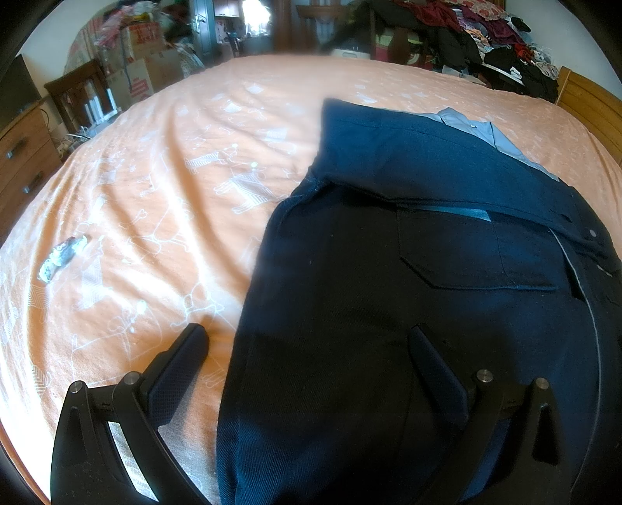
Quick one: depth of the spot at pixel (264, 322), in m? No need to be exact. 0.12 meters.
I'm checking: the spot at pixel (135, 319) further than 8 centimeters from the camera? Yep.
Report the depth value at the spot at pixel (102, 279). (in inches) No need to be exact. 5 inches.
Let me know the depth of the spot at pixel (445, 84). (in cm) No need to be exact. 55 centimeters.
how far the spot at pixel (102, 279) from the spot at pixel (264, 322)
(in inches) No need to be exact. 5 inches.
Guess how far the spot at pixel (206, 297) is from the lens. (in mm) 128 millimeters.
